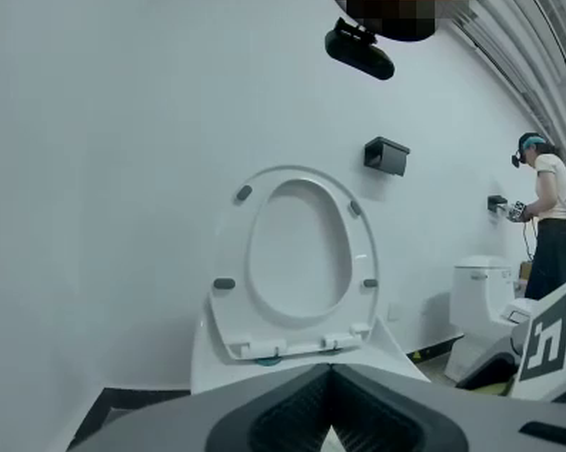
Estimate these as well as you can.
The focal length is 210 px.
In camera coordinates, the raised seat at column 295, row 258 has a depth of 456 millimeters.
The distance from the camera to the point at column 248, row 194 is 450 millimeters.
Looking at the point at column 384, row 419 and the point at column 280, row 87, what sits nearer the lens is the point at column 384, row 419.
